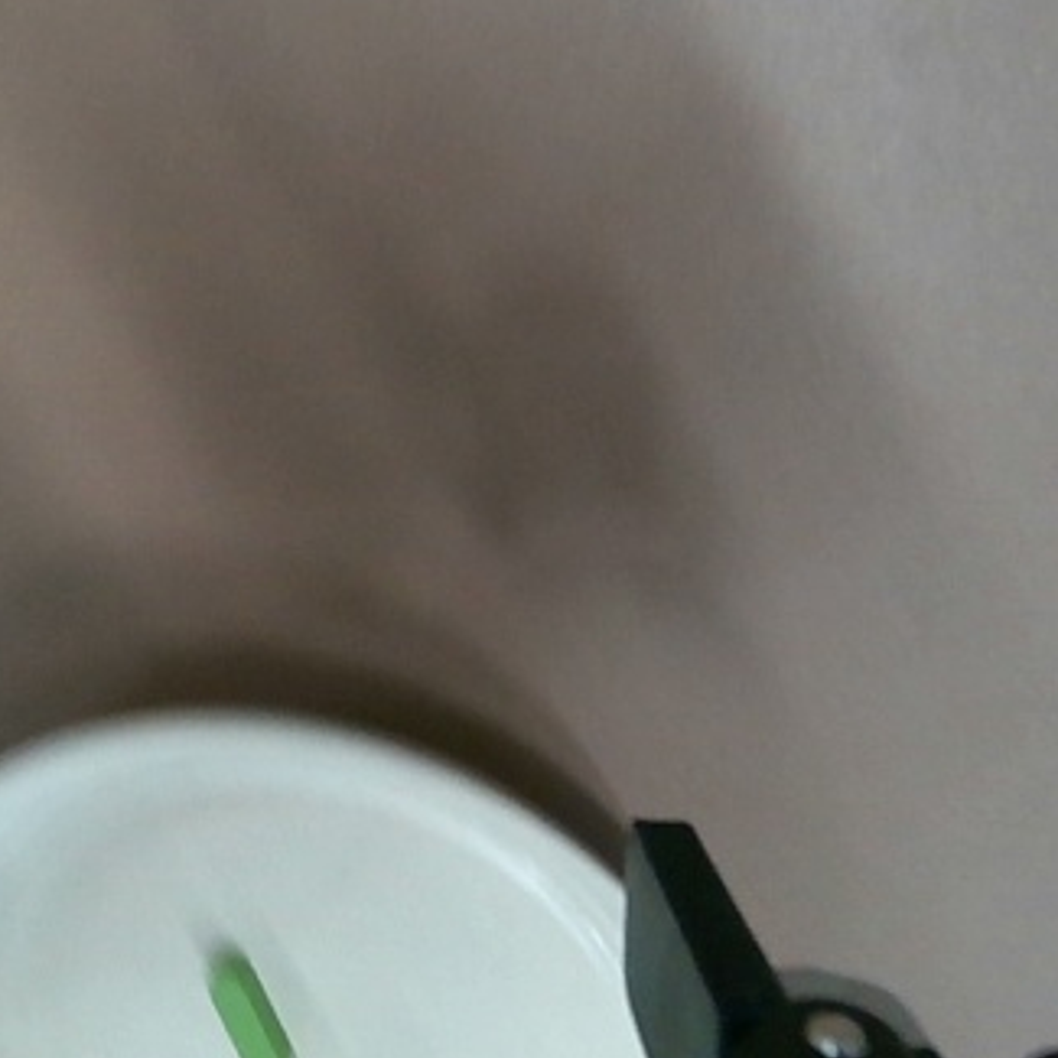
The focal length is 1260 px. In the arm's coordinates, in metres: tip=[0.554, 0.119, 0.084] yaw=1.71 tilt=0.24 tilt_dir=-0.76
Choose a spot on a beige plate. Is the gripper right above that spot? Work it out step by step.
Beige plate: pixel (53, 906)
Going straight down, the gripper lands at: (376, 572)
Error right in the image: about -0.071 m
Error up in the image: about -0.083 m
Image right, in the arm's axes = (cos(yaw), sin(yaw)) = (cos(1.71), sin(1.71)) = (-0.139, 0.990)
Image up, in the arm's axes = (-sin(yaw), cos(yaw)) = (-0.990, -0.139)
Move = error right * image right + error up * image up = -0.071 * (-0.139, 0.990) + (-0.083) * (-0.990, -0.139) = (0.092, -0.059) m
Target = tip + move = (0.554, 0.119) + (0.092, -0.059) = (0.646, 0.060) m
Length of the move = sqrt(0.092^2 + (-0.059)^2) = 0.109 m
Lined up (within 0.02 m)? 0.109 >= 0.02, so no
